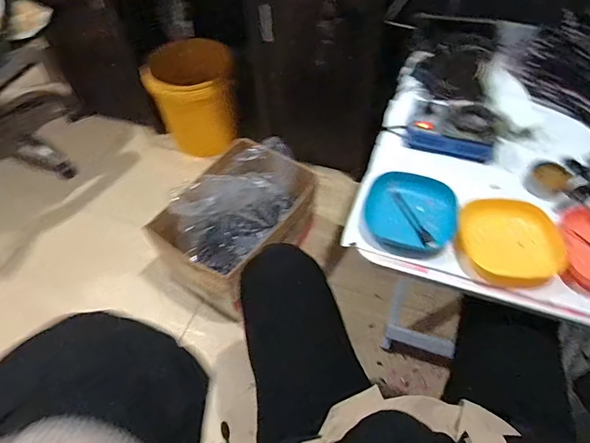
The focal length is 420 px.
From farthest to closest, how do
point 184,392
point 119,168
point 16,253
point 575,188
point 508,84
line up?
point 119,168 → point 16,253 → point 184,392 → point 508,84 → point 575,188

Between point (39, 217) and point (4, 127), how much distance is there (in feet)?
1.11

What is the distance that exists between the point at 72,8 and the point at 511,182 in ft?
4.53

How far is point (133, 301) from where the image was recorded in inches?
45.89

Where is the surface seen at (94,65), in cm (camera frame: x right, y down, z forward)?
(-68.5, -53.3, 147.0)

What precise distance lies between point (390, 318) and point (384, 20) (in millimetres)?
710

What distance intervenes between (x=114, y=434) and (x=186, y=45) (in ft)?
3.94

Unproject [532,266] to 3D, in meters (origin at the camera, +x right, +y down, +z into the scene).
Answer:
(0.347, 0.065, 0.605)

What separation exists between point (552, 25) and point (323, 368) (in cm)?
81.9

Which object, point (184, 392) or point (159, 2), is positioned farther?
point (159, 2)

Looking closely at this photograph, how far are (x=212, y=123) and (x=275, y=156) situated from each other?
36.4 cm

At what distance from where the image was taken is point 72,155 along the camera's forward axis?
1.42 meters

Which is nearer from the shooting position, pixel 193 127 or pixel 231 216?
pixel 231 216

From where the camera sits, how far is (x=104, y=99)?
1542 mm

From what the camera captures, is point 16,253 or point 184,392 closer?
point 184,392

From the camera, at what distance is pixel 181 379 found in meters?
1.02

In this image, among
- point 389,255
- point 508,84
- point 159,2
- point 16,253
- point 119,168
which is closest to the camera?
point 389,255

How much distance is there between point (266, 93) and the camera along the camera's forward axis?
4.037 ft

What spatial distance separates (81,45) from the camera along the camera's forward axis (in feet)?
4.66

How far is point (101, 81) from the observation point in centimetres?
150.2

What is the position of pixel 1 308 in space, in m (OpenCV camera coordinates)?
(-0.810, 0.240, 1.193)

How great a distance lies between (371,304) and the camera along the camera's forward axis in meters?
1.14

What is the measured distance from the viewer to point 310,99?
3.871ft
